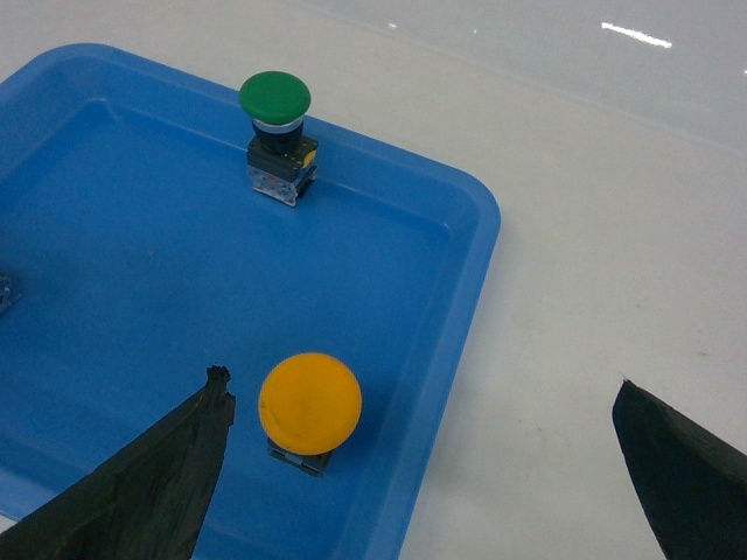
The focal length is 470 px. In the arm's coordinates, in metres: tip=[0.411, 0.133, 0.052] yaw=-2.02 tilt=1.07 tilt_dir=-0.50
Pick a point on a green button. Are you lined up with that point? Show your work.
Green button: pixel (276, 98)
Spot straight below the gripper: (374, 486)
Error right in the picture ≈ -0.061 m
Error up in the picture ≈ 0.182 m
Picture right, in the arm's axes = (cos(yaw), sin(yaw)) = (cos(-2.02), sin(-2.02)) = (-0.434, -0.901)
Picture up, in the arm's axes = (-sin(yaw), cos(yaw)) = (0.901, -0.434)
Move = error right · picture right + error up · picture up = -0.061 · (-0.434, -0.901) + 0.182 · (0.901, -0.434) = (0.190, -0.024) m
Target = tip + move = (0.411, 0.133) + (0.190, -0.024) = (0.601, 0.109) m
Length of the move = √(0.190² + (-0.024)²) = 0.192 m
Lined up (within 0.02 m)? 0.192 ≥ 0.02, so no
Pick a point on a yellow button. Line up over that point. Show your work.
Yellow button: pixel (309, 403)
Spot straight below the gripper: (374, 486)
Error right in the picture ≈ -0.029 m
Error up in the picture ≈ 0.021 m
Picture right, in the arm's axes = (cos(yaw), sin(yaw)) = (cos(-2.02), sin(-2.02)) = (-0.434, -0.901)
Picture up, in the arm's axes = (-sin(yaw), cos(yaw)) = (0.901, -0.434)
Move = error right · picture right + error up · picture up = -0.029 · (-0.434, -0.901) + 0.021 · (0.901, -0.434) = (0.032, 0.017) m
Target = tip + move = (0.411, 0.133) + (0.032, 0.017) = (0.443, 0.150) m
Length of the move = √(0.032² + 0.017²) = 0.036 m
Lined up before the move (within 0.02 m)? 0.036 ≥ 0.02, so no
